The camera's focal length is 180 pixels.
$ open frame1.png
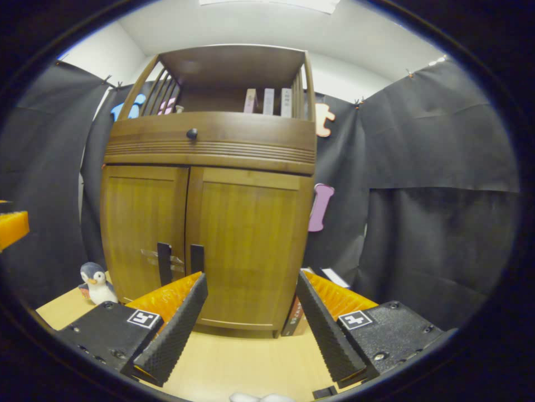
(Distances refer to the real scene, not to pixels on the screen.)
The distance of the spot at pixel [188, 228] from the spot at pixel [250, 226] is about 144 mm.
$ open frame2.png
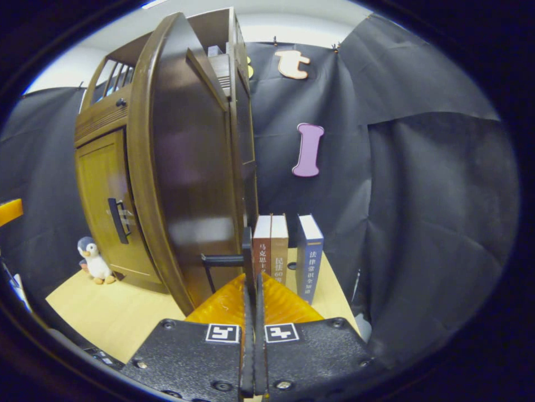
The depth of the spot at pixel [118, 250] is 404 mm.
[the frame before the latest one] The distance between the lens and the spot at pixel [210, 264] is 383 mm.
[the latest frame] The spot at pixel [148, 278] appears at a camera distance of 434 mm.
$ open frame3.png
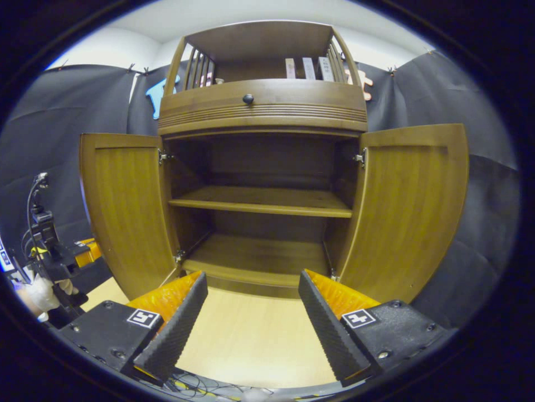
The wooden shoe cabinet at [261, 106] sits 367 mm from the camera.
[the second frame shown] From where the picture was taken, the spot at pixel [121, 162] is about 320 mm away.
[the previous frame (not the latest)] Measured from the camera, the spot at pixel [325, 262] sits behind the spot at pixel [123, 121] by 389 mm.
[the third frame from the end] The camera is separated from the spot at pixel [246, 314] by 405 mm.
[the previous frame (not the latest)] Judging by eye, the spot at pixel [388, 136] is 611 mm from the camera.
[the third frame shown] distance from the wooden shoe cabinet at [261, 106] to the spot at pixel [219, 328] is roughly 699 mm
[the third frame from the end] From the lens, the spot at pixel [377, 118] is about 849 mm away.
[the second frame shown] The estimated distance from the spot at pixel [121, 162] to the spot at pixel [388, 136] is 973 mm.
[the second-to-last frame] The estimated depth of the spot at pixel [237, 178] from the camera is 347 mm.
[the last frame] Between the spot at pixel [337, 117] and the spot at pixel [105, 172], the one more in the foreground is the spot at pixel [105, 172].
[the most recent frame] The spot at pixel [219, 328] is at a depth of 391 mm.
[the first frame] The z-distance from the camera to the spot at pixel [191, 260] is 349 mm.
